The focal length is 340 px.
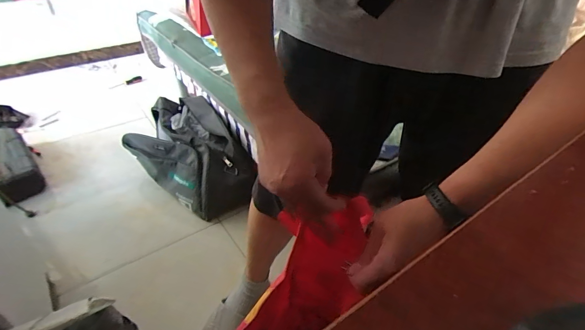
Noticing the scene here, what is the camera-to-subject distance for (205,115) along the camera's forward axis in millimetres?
1268

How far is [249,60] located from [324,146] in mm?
126

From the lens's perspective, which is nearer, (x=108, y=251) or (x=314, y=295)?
(x=314, y=295)

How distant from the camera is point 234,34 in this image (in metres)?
0.366

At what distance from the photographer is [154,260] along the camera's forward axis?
1074 millimetres

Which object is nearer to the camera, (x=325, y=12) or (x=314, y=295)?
(x=325, y=12)

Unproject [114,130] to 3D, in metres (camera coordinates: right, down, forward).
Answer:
(-0.986, -0.193, 1.867)

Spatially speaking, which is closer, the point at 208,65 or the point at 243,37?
the point at 243,37

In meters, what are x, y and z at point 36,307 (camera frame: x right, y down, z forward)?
(-0.827, 0.461, 1.090)

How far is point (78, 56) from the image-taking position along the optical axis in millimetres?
2140

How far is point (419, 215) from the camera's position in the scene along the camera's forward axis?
349mm

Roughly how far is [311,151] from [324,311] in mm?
346

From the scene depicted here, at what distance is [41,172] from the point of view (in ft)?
4.943

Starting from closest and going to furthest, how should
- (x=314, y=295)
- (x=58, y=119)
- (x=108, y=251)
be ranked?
(x=314, y=295), (x=108, y=251), (x=58, y=119)

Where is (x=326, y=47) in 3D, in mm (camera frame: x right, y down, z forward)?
(47, -162, 466)

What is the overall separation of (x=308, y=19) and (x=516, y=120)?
286mm

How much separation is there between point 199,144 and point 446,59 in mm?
899

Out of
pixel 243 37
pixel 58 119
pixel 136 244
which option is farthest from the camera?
pixel 58 119

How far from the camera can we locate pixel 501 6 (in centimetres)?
38.2

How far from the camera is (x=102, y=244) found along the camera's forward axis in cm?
118.2

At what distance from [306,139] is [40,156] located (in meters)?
1.647

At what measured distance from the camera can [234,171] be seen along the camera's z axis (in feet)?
3.866

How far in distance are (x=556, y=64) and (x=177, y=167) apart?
1068 millimetres
